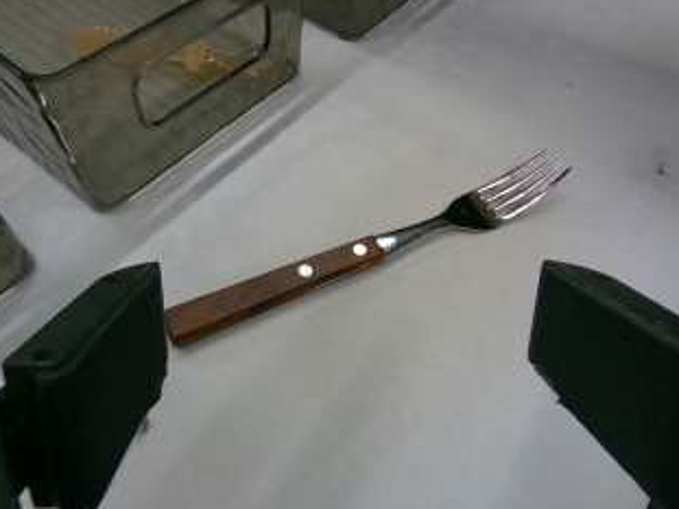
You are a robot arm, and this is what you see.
From the camera's point of view, is the wooden-handled fork at (x=363, y=258) more than 0.3 m away?
No.

Is the point at (x=507, y=376) in front of the point at (x=453, y=230), as seen from the camera?
Yes.

Would the point at (x=14, y=416) be more than 0.05 m from the camera in this shot?
Yes.

What's the spatial distance between the point at (x=507, y=376) and the wooden-handled fork at (x=363, y=258)? [metres]
approx 0.076 m

How far back from the lens is the point at (x=193, y=64)? [metres]
The point at (x=193, y=64) sits about 0.272 m away.

How far away from the viewer does the point at (x=376, y=427) sit? [metres]
It's roughly 0.181 m from the lens.

